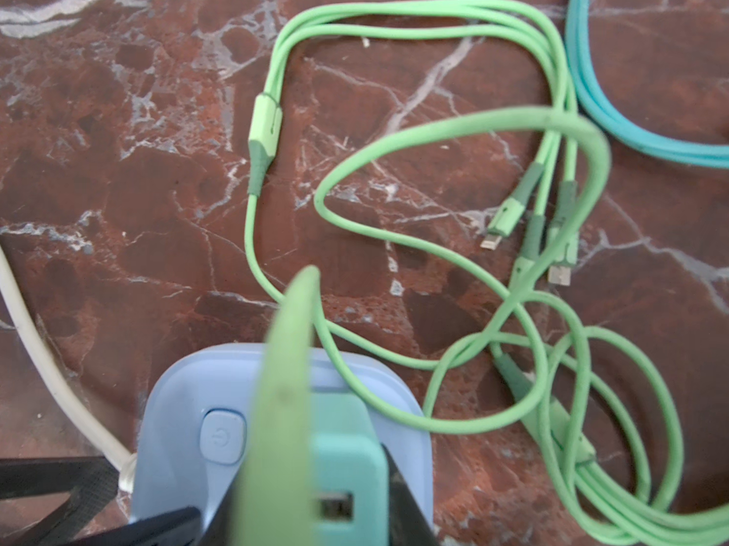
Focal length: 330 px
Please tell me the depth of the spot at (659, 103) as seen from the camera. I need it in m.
Maybe 0.161 m.
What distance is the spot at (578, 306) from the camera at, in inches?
5.9 in or so.
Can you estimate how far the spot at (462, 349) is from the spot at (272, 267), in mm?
Somewhere around 85 mm.
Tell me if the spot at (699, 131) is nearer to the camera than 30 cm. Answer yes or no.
Yes.
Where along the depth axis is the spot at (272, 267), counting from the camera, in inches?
About 5.6 in.
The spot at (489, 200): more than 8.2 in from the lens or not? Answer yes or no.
No.
